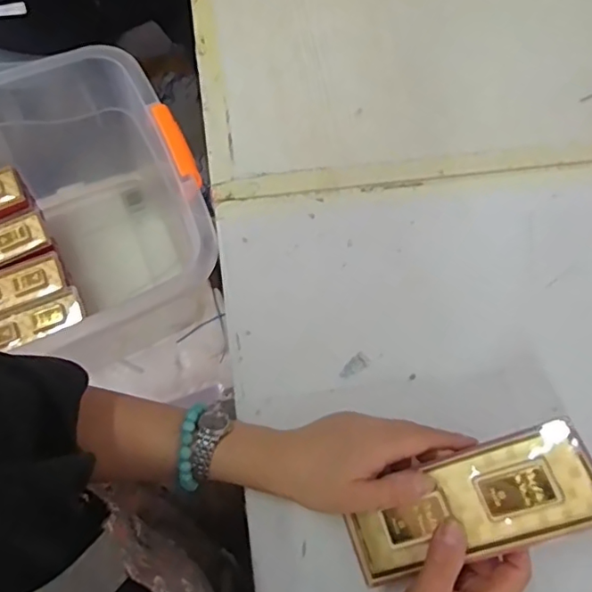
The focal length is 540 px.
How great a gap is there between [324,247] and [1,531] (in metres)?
0.358

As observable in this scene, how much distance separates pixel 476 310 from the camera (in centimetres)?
51.2

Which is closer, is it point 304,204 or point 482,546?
point 482,546

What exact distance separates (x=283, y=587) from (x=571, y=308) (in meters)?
0.347

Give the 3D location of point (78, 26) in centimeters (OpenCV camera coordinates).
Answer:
(-38.2, -47.3, 88.0)

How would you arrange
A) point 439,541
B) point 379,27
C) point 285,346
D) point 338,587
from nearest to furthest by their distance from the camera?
1. point 439,541
2. point 338,587
3. point 285,346
4. point 379,27

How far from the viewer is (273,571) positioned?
1.414 ft

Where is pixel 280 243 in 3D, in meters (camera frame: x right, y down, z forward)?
(-0.016, -0.051, 0.512)

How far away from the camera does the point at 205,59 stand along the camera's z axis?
1.887 feet

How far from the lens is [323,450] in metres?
0.401

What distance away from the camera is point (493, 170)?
0.556 meters

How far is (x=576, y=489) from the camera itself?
0.380 metres

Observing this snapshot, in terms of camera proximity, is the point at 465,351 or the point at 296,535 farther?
the point at 465,351

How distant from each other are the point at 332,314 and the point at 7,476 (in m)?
0.311

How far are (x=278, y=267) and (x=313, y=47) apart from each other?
0.265 metres

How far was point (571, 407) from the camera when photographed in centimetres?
50.2

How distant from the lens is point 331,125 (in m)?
0.559

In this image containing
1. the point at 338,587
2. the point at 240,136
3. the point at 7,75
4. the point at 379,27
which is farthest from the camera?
the point at 7,75

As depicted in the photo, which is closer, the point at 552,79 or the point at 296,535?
the point at 296,535

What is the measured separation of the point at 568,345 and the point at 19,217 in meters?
0.757

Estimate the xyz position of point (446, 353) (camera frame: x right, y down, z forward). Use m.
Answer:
(0.129, 0.048, 0.494)

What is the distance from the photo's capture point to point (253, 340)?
483 millimetres

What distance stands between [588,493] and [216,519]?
366mm
